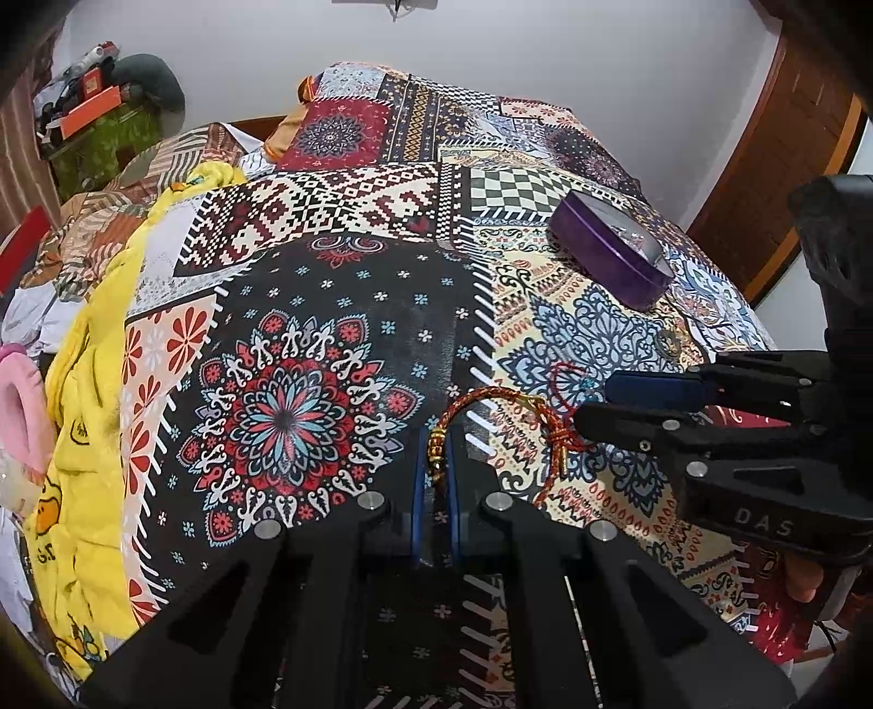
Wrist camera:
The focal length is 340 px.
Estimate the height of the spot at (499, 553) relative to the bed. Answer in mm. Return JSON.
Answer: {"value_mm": 46}
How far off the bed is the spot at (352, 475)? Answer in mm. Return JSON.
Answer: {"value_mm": 0}
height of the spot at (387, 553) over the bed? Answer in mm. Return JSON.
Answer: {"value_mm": 38}
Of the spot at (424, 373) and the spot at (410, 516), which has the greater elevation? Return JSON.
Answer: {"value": "spot at (410, 516)"}
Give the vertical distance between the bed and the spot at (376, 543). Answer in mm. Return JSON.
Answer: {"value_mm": 36}
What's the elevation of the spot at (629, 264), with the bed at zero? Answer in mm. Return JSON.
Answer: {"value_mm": 29}
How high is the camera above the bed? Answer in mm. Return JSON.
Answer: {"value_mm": 121}
